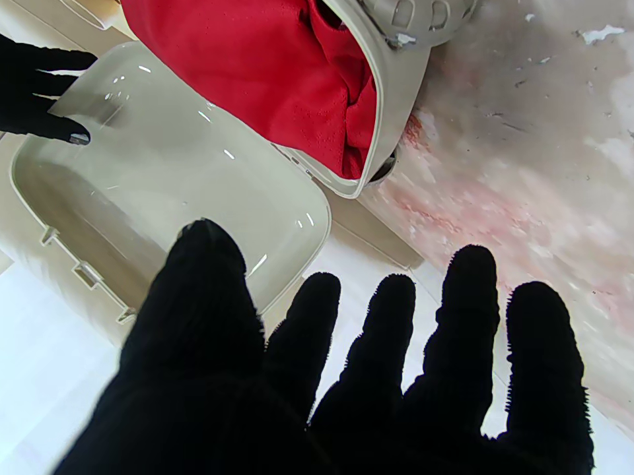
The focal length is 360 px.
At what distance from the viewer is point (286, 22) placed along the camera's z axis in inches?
6.70

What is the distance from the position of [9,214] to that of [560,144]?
2.000 feet

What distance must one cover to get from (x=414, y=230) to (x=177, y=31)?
0.302 m

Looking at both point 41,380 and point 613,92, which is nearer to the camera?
point 613,92

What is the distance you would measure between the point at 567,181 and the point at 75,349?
0.537 meters

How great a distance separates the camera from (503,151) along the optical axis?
0.732 ft

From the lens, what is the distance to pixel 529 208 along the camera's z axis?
0.807 feet

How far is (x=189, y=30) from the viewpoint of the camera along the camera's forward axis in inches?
8.31

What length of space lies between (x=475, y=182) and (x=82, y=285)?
45.8 cm

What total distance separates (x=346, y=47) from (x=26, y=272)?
20.52 inches

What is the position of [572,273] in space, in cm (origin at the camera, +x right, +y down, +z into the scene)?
(18.8, 2.7, 26.4)

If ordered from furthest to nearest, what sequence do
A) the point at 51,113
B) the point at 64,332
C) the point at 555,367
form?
1. the point at 64,332
2. the point at 51,113
3. the point at 555,367

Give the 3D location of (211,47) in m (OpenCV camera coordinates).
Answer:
(-0.062, -0.110, 0.211)

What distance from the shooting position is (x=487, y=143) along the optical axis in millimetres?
229

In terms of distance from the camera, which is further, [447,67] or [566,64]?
[447,67]

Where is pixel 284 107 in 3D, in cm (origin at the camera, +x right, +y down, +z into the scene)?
(-2.2, -8.9, 24.9)

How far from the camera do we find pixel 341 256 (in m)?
0.522

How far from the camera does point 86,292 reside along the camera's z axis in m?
0.442

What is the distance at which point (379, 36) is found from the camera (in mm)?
139

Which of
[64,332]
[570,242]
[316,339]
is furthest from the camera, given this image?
[64,332]

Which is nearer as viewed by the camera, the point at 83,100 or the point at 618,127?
the point at 618,127

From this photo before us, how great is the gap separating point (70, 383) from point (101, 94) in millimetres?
344

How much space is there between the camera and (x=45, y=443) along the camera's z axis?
41.8 centimetres
